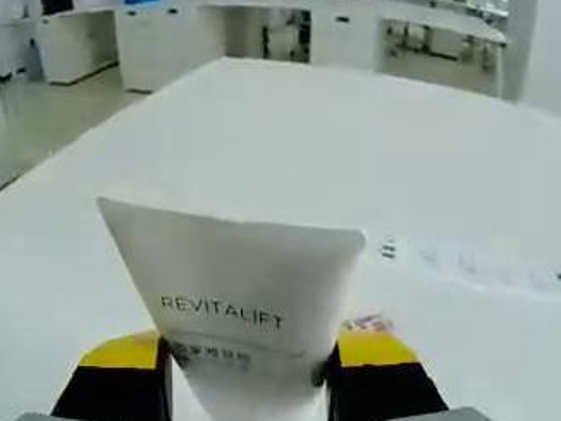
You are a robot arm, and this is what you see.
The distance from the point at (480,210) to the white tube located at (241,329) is 15.3 in.
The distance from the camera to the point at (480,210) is 15.1 in.
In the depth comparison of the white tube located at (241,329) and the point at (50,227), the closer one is the white tube located at (241,329).
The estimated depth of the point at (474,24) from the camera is 77.1 in.
